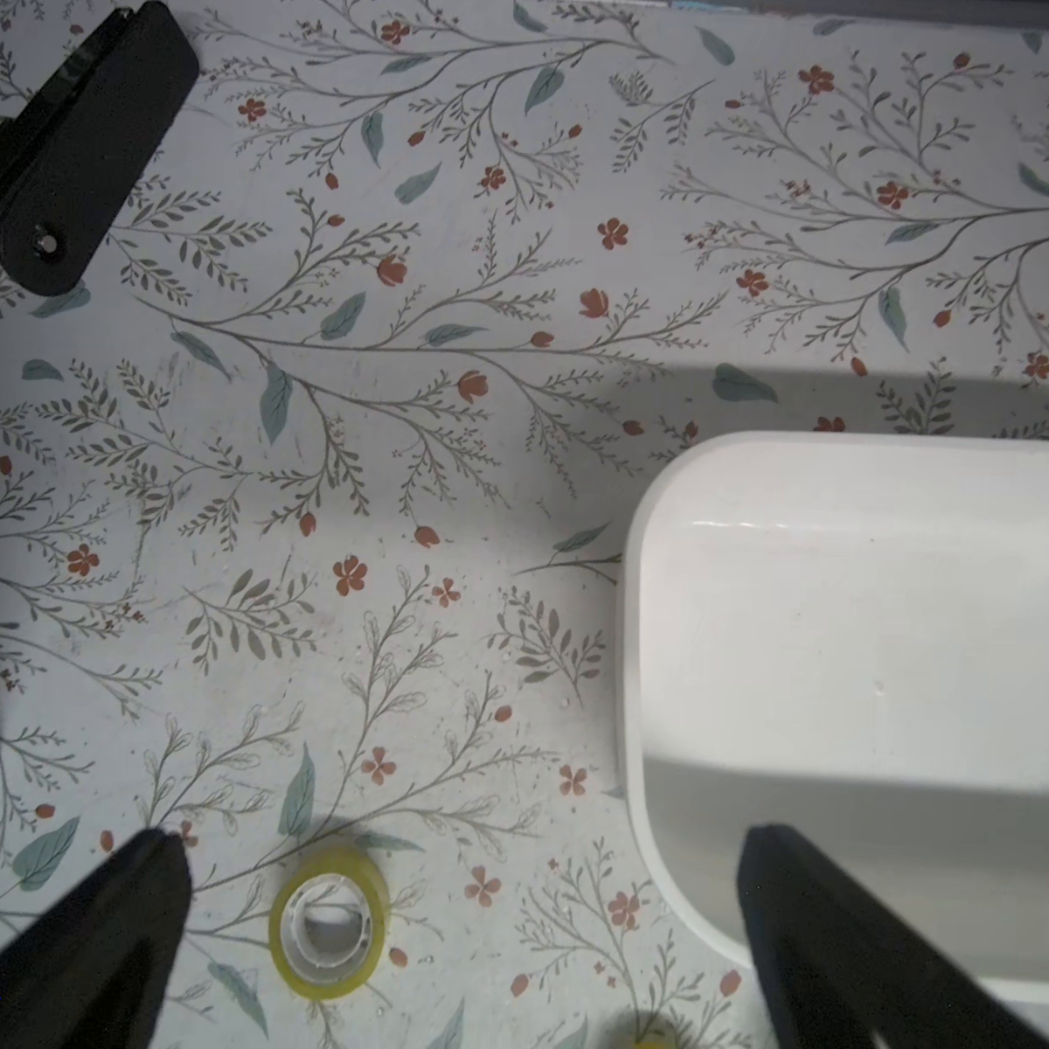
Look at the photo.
Camera distance of the yellow-tinted tape roll @ column 343, row 861 in inches? approximately 9.4 inches
Determine the physical width of the yellow-tinted tape roll @ column 343, row 861. Answer in inches. approximately 1.8 inches
